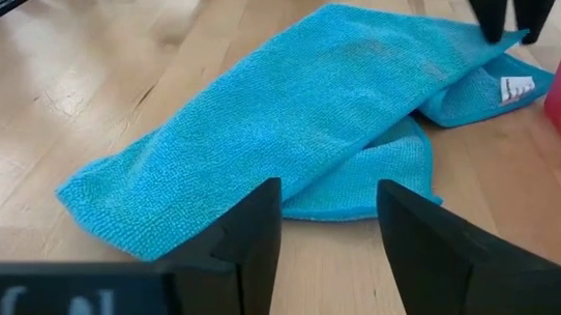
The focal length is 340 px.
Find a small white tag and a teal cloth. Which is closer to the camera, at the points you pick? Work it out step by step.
Small white tag: pixel (517, 86), depth ≈ 25.3 cm
Teal cloth: pixel (297, 119), depth ≈ 20.9 cm
Comparison: 20.9 < 25.3
Closer to the camera: teal cloth
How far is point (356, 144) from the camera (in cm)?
19.9
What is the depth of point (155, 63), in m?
0.312
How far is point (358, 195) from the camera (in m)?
0.188
